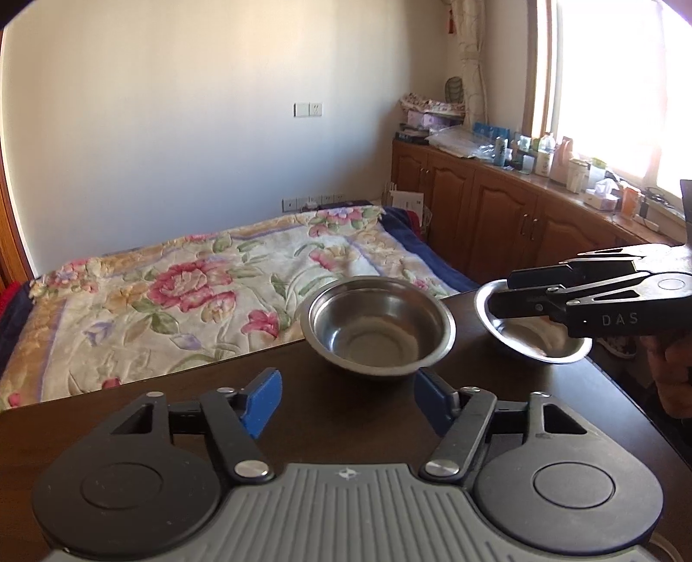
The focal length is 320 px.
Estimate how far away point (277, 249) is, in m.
1.059
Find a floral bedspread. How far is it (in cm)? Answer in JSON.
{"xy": [190, 301], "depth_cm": 80.0}
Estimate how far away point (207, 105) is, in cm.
140.6
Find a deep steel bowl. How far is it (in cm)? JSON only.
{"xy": [376, 327], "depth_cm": 31.3}
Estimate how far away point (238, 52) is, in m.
1.296
